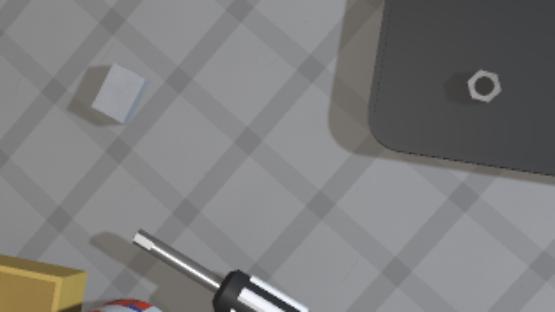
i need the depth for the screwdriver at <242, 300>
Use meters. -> about 0.403 metres
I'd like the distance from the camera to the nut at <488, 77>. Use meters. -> about 0.408 metres
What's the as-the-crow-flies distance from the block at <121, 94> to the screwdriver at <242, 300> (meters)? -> about 0.113 metres
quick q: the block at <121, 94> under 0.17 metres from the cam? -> no
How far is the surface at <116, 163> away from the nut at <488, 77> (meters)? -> about 0.178 metres
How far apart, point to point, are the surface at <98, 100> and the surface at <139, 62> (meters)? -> about 0.028 metres
